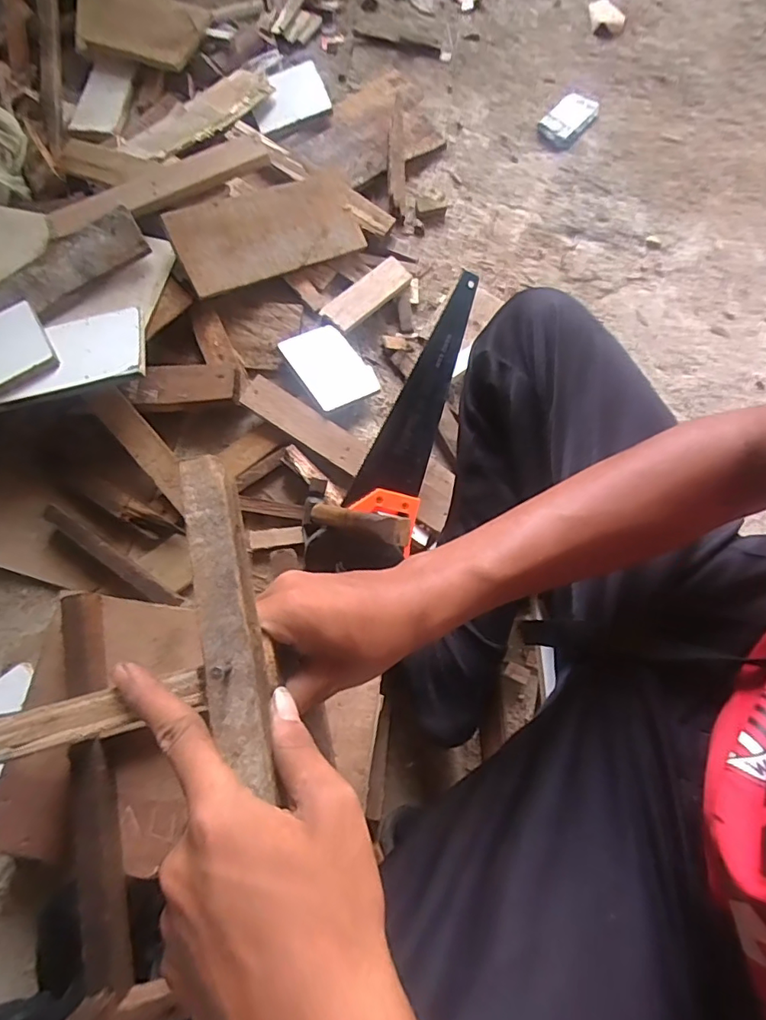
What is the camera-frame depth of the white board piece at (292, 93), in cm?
92.2
